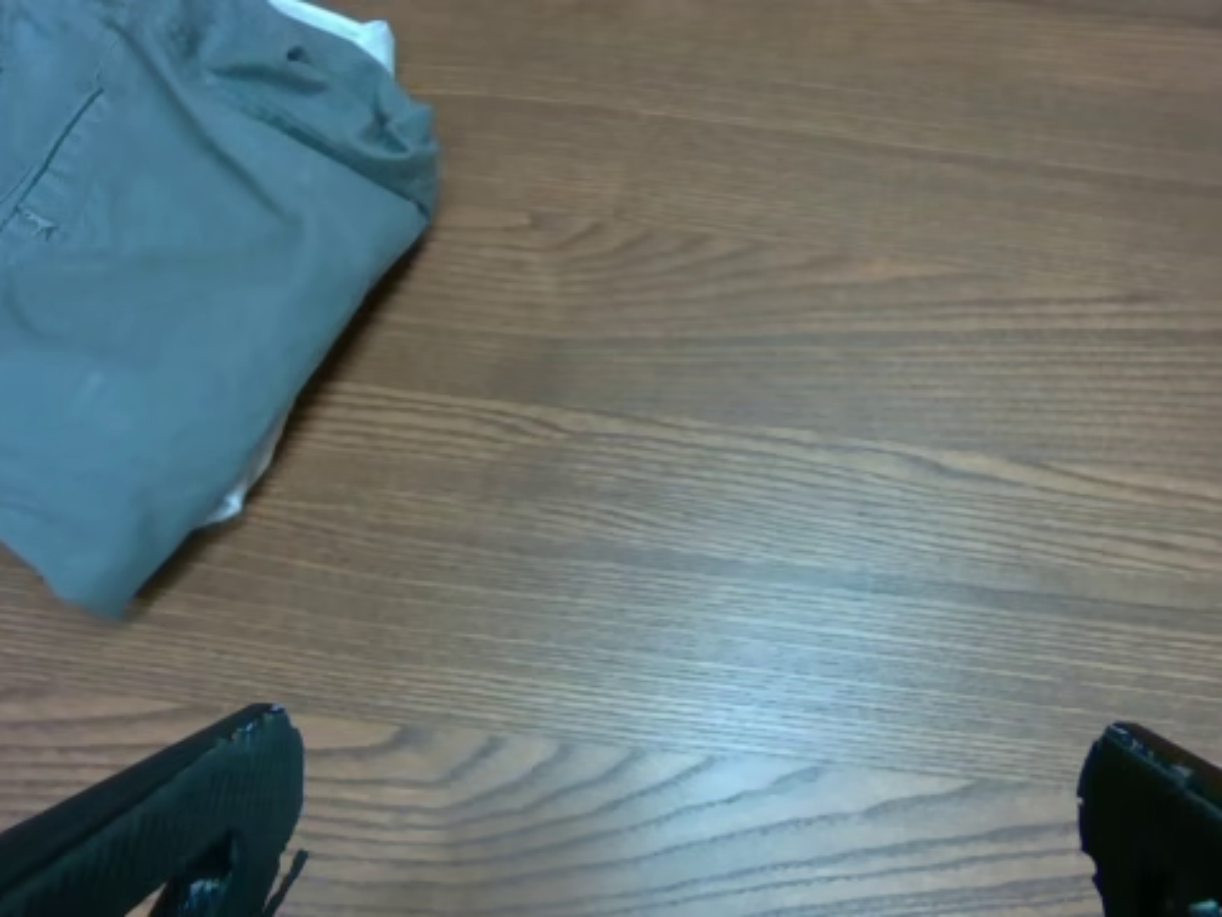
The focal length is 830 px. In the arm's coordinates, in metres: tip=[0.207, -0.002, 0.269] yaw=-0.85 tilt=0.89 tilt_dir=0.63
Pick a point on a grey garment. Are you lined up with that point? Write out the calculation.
Grey garment: pixel (161, 154)
Where the gripper would land if it went straight down: (619, 816)
Offset right in the picture ≈ -0.218 m
Offset up in the picture ≈ 0.267 m
Picture right, in the arm's axes = (cos(yaw), sin(yaw)) = (cos(-0.85), sin(-0.85)) = (0.660, -0.751)
Picture up, in the arm's axes = (-sin(yaw), cos(yaw)) = (0.751, 0.660)
Move = offset right × picture right + offset up × picture up = -0.218 × (0.660, -0.751) + 0.267 × (0.751, 0.660) = (0.057, 0.340) m
Goal = tip + move = (0.207, -0.002) + (0.057, 0.340) = (0.264, 0.338) m
Distance to move = √(0.057² + 0.340²) = 0.345 m
Lined up (within 0.02 m)? 0.345 ≥ 0.02, so no
